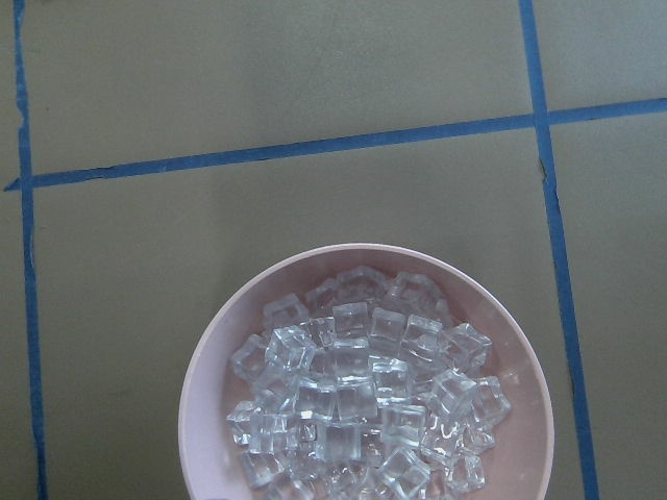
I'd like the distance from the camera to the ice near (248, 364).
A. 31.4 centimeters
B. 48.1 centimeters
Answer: A
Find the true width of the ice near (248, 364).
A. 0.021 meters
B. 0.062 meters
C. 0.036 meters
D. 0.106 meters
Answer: A
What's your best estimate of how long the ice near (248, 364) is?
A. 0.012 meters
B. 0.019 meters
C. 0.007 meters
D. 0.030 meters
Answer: D
